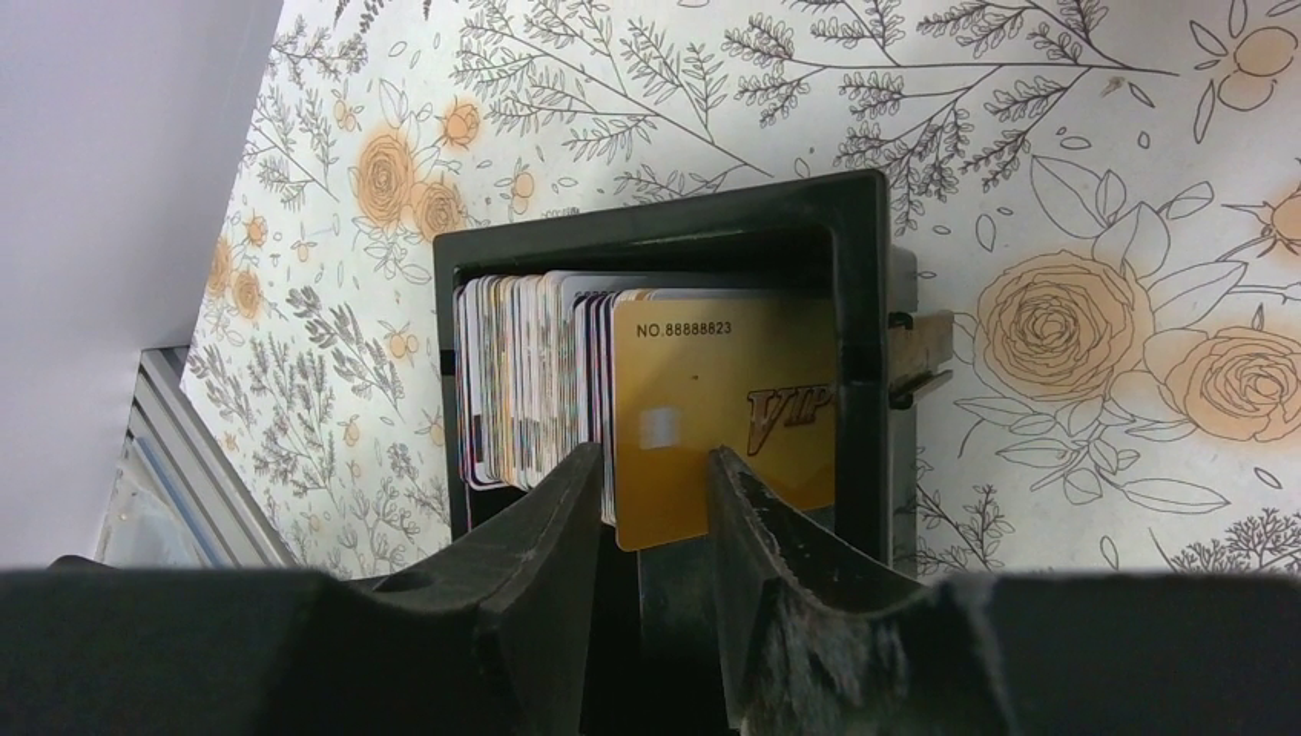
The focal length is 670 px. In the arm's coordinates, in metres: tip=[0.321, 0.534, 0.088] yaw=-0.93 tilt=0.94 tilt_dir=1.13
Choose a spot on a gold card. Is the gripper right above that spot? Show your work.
Gold card: at (724, 361)
Going straight down, the gripper lands at: (653, 456)
Offset right in the picture ≈ 0.013 m
Offset up in the picture ≈ 0.021 m
Picture right, in the arm's axes = (cos(yaw), sin(yaw)) = (cos(-0.93), sin(-0.93)) = (0.598, -0.802)
Picture up, in the arm's axes = (-sin(yaw), cos(yaw)) = (0.802, 0.598)
Move = offset right × picture right + offset up × picture up = 0.013 × (0.598, -0.802) + 0.021 × (0.802, 0.598) = (0.025, 0.002) m
Target = tip + move = (0.321, 0.534) + (0.025, 0.002) = (0.346, 0.536) m
Length of the move = √(0.025² + 0.002²) = 0.025 m
Lined up (within 0.02 m)? 0.025 ≥ 0.02, so no
